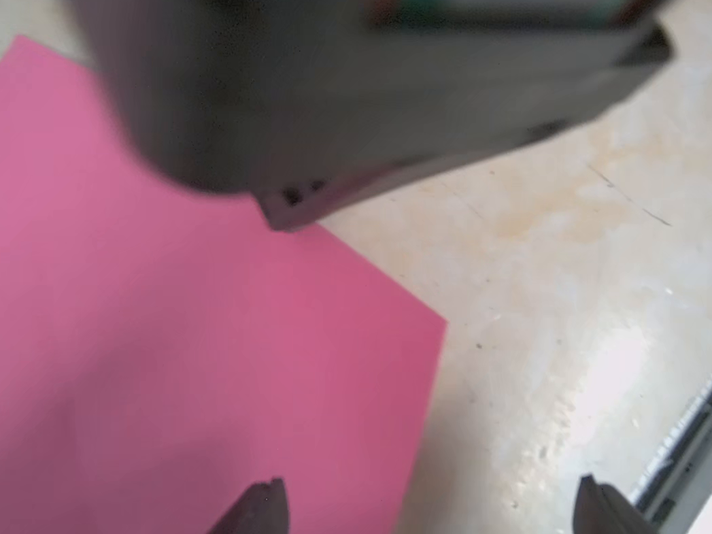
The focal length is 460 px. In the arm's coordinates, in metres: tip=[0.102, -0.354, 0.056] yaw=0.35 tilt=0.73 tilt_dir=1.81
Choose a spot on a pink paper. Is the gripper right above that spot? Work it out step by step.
Pink paper: at (69, 354)
Where the gripper would land: (399, 448)
Offset right in the picture ≈ -0.099 m
Offset up in the picture ≈ 0.027 m
Picture right, in the arm's axes = (cos(yaw), sin(yaw)) = (cos(0.35), sin(0.35)) = (0.939, 0.343)
Picture up, in the arm's axes = (-sin(yaw), cos(yaw)) = (-0.343, 0.939)
Move = offset right × picture right + offset up × picture up = -0.099 × (0.939, 0.343) + 0.027 × (-0.343, 0.939) = (-0.102, -0.009) m
New position = tip + move = (0.102, -0.354) + (-0.102, -0.009) = (0.000, -0.363) m
Distance to move = √((-0.102)² + (-0.009)²) = 0.102 m
Lined up (within 0.02 m)? 0.102 ≥ 0.02, so no
